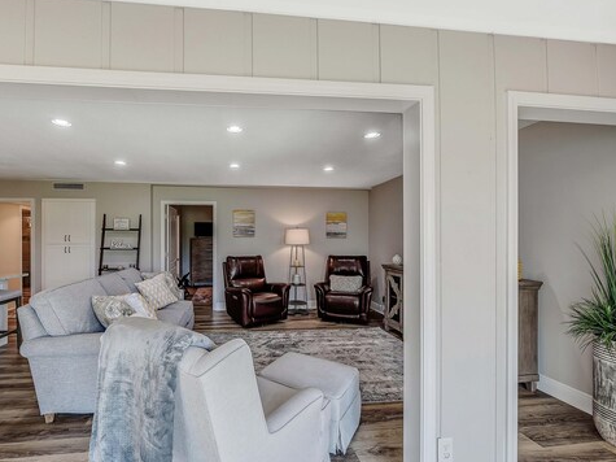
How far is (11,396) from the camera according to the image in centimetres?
246

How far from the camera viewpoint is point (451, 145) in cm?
170

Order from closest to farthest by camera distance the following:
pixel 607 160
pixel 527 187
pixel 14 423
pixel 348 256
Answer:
pixel 14 423
pixel 607 160
pixel 527 187
pixel 348 256

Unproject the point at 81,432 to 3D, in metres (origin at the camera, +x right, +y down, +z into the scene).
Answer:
(-1.57, 1.39, 2.07)

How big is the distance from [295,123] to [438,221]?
1754mm

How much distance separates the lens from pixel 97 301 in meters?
2.50

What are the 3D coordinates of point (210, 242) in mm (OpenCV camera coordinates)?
(-2789, 313, 9050)

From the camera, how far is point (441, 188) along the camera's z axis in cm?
168

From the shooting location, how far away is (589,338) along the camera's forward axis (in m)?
2.74

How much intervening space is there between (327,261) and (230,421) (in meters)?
5.14

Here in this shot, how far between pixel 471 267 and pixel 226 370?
126 cm

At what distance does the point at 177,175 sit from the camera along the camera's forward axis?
16.6 ft

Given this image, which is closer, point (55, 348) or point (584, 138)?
point (55, 348)

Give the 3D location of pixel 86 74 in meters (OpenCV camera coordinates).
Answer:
(-0.92, -0.65, 1.29)

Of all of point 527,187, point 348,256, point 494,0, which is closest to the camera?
point 494,0

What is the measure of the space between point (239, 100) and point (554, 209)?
2.86 metres

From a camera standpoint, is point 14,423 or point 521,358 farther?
point 521,358

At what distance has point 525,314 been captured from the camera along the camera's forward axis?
10.1ft

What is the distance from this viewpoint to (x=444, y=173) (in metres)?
1.69

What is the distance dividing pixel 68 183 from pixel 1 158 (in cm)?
161

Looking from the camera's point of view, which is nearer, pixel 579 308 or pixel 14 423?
pixel 14 423

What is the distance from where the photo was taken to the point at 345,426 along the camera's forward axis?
2040 millimetres

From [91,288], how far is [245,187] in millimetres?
3739
